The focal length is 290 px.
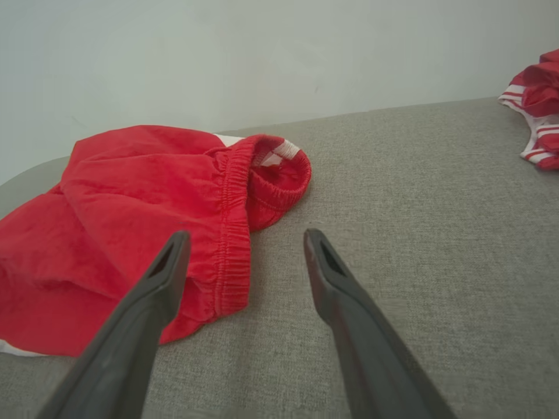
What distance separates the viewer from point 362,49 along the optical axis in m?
0.446

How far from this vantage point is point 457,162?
0.745 ft

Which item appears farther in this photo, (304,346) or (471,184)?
(471,184)

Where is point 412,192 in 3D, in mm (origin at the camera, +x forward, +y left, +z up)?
(209, -94, 12)

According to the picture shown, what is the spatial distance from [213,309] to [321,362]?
0.059 m

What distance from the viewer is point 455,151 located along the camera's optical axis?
0.240m

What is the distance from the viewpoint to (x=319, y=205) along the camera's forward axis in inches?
8.47

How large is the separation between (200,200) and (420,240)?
0.134 m

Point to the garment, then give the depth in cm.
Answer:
(128, 227), 16.2 cm

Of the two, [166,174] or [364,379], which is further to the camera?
[166,174]

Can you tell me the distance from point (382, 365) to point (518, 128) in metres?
0.283

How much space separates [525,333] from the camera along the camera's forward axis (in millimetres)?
129

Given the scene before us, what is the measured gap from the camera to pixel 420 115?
316 millimetres

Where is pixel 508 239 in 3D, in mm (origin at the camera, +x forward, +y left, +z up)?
(165, -127, -17)

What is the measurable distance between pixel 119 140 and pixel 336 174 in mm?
189

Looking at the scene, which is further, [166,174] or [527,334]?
[166,174]

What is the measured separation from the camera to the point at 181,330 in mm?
153

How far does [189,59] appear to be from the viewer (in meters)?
0.496
